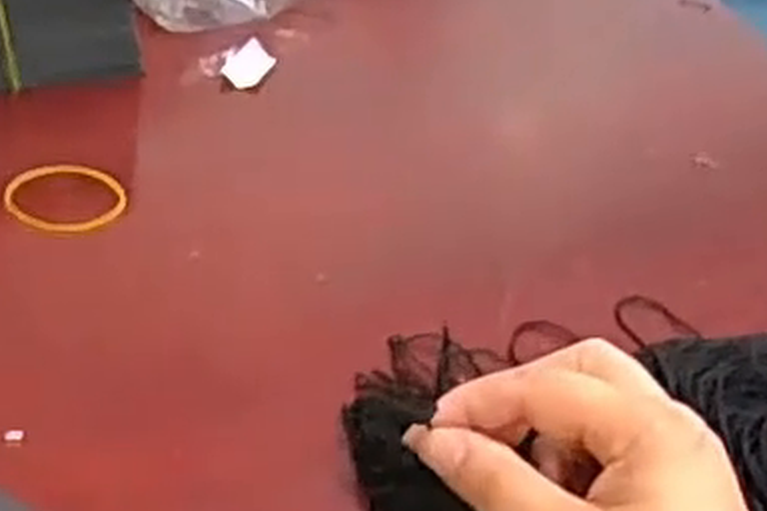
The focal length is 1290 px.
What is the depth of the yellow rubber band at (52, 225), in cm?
54.9
